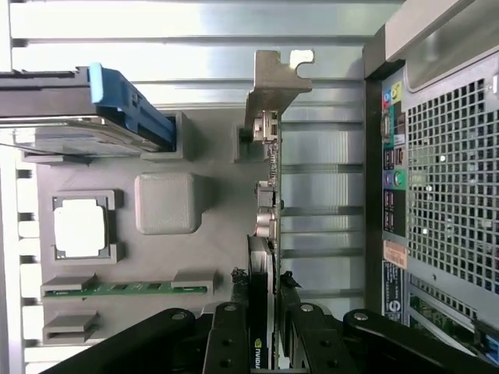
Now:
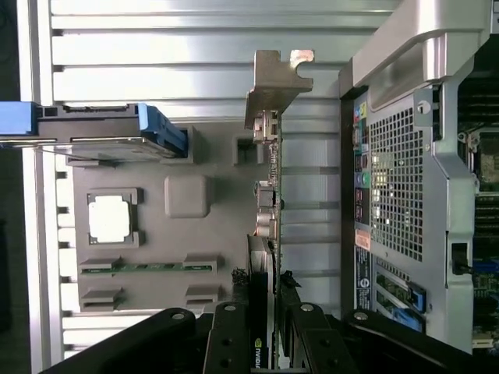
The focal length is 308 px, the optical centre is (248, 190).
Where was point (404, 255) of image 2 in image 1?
[466, 281]
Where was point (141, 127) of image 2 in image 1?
[94, 99]
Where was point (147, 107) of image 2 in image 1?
[102, 70]
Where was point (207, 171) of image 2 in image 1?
[201, 168]
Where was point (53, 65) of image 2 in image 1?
[12, 39]
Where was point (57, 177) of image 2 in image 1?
[18, 176]
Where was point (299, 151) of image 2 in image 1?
[313, 145]
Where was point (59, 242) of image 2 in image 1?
[21, 256]
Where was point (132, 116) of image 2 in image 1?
[83, 84]
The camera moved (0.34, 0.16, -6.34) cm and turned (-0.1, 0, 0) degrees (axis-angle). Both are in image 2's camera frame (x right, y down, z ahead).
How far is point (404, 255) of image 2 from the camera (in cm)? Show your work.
Same point in image 1: (466, 281)
Lens distortion: small
With the camera's turn undone = (466, 281) rotated by (0.1, 0, 0) degrees = (466, 280)
Disparity in x = 466 - 404 = 62 px
Pixels from centre = 466 - 248 = 218 px
Depth = (focal length × move right - pixels from centre × move ahead) / disparity = (308 × 0.34 - 218 × (-6.34)) / 62 = (104.72 - (-1382.12)) / 62 = 1486.84 / 62 = 24.0 cm
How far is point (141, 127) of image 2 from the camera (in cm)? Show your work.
Same point in image 1: (94, 99)
Lens distortion: small
With the camera's turn undone = (94, 99) rotated by (0.1, 0, 0) degrees = (94, 98)
Disparity in x = 94 - 141 = -47 px
Pixels from centre = 94 - 248 = -154 px
Depth = (focal length × move right - pixels from centre × move ahead) / disparity = (308 × 0.34 - (-154) × (-6.34)) / (-47) = (104.72 - 976.36) / (-47) = -871.64 / (-47) = 18.5 cm
